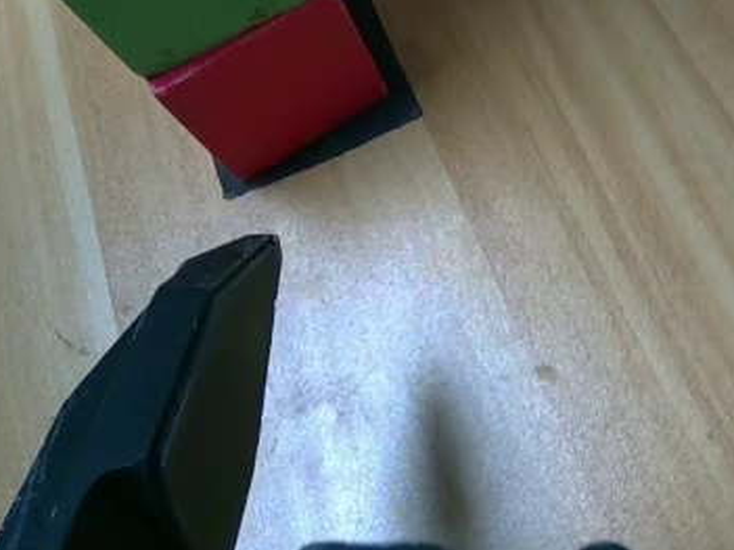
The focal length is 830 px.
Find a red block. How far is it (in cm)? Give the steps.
Location: (279, 86)
Edges: (193, 134), (364, 47)
Span in the image = √((364 - 193)² + (134 - 47)²) = 192 px
Actual span ≈ 3.9 cm
Depth = focal length × actual span / span in the image = 830 × 3.9 / 192 = 16.9 cm
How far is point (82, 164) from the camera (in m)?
0.202
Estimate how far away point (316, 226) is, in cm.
18.1
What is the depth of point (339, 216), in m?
0.180
